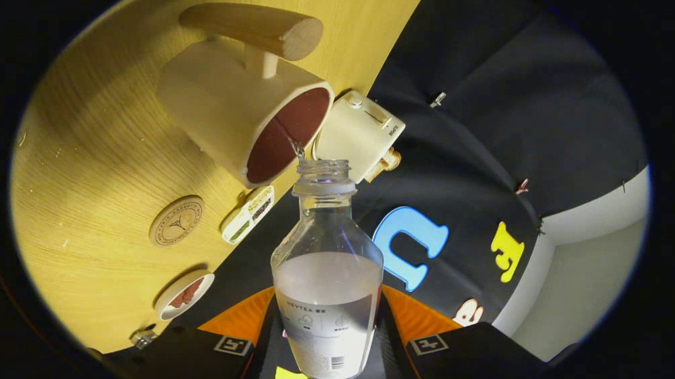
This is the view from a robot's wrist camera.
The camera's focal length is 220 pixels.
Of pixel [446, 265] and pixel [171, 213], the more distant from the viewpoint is pixel [446, 265].
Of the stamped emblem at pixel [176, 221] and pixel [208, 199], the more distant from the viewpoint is pixel [208, 199].
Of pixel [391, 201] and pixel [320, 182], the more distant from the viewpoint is pixel [391, 201].
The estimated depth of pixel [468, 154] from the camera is 102.6 centimetres.
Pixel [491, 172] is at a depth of 103.7 centimetres.
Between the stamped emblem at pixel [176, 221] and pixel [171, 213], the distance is 2.1 centimetres.
